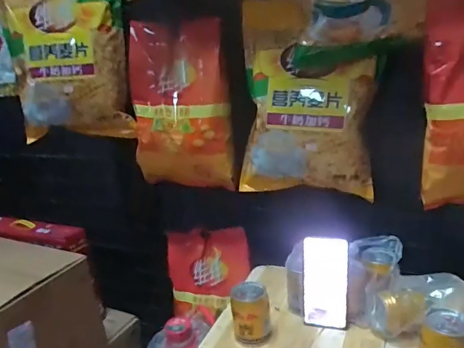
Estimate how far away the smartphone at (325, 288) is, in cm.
71.4
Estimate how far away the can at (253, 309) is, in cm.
70.6
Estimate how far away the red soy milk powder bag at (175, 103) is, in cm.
90.7
